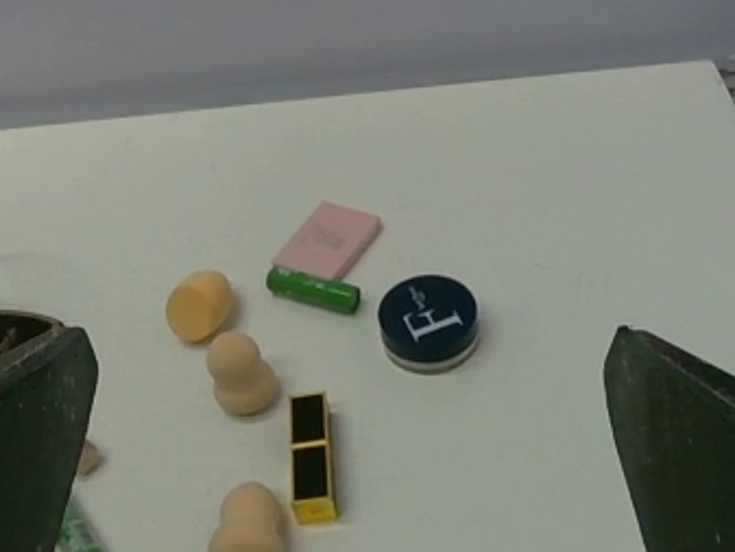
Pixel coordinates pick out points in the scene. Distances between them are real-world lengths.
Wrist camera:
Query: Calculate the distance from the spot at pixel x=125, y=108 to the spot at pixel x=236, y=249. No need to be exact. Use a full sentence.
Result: A string stretched from the spot at pixel x=125, y=108 to the spot at pixel x=236, y=249 would measure 11 in.
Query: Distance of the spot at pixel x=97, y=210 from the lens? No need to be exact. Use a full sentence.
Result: The spot at pixel x=97, y=210 appears at a camera distance of 28 in.
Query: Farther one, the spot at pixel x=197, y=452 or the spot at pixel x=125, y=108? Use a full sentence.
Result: Of the spot at pixel x=197, y=452 and the spot at pixel x=125, y=108, the one farther from the camera is the spot at pixel x=125, y=108.
